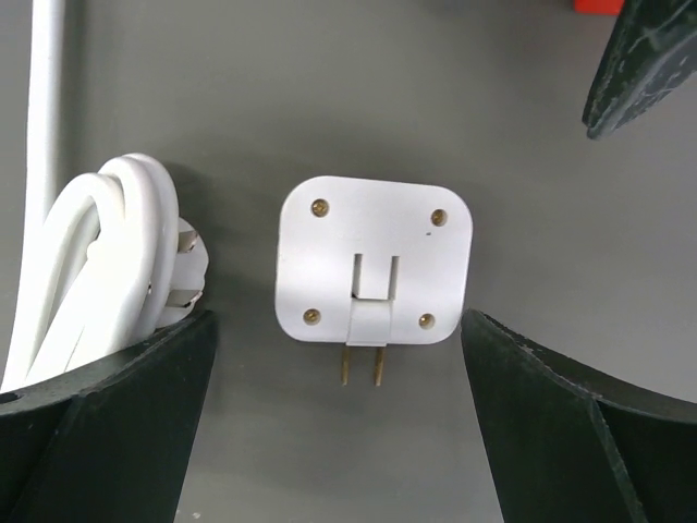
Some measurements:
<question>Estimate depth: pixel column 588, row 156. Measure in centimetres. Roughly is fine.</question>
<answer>16</answer>
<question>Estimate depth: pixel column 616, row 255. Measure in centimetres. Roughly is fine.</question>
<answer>17</answer>
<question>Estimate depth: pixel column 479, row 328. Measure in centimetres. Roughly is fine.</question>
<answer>13</answer>
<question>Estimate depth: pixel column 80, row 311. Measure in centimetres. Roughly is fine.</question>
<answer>11</answer>
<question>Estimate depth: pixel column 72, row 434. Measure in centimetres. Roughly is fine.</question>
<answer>7</answer>
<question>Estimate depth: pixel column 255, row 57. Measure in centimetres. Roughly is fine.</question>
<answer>14</answer>
